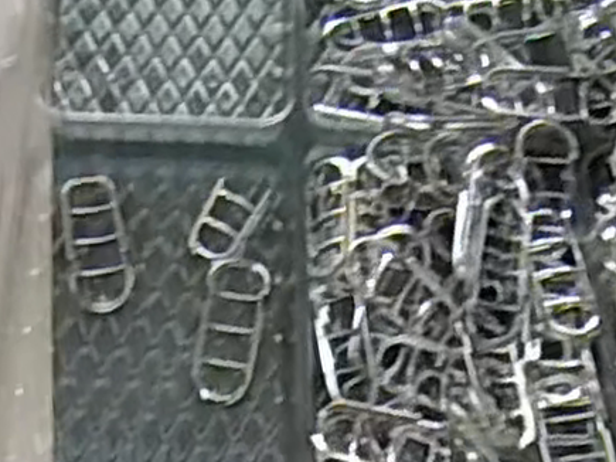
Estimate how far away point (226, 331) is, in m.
0.361
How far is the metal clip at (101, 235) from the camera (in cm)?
38.1
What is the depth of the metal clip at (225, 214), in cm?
38.8
